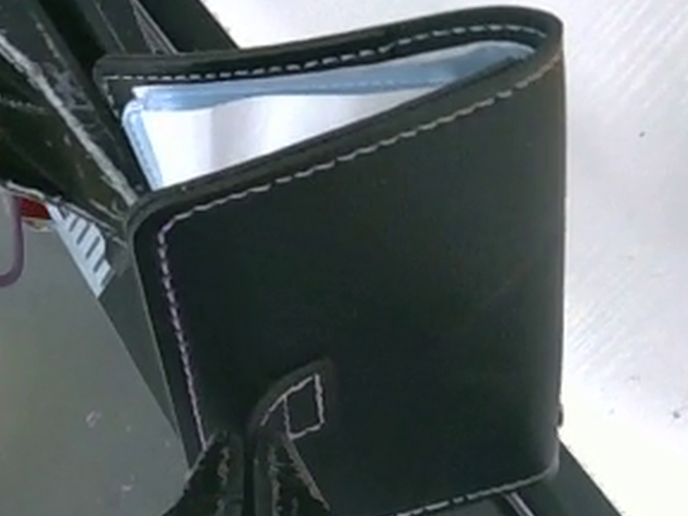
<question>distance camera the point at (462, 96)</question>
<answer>13.4 centimetres</answer>
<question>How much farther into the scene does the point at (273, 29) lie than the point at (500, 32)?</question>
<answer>32.6 centimetres</answer>
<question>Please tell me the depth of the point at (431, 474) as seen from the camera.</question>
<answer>16.3 centimetres</answer>
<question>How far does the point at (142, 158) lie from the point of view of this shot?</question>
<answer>17.0 centimetres</answer>
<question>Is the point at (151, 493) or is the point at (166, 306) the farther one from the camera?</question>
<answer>The point at (151, 493)</answer>
